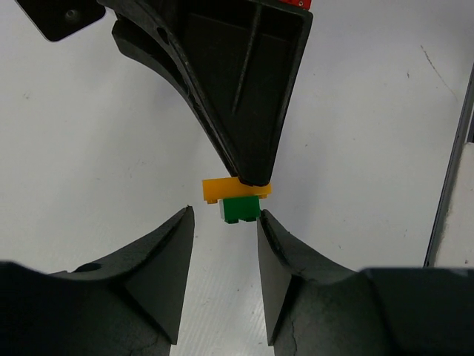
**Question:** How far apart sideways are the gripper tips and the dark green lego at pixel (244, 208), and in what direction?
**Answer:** 0.4 inches to the right

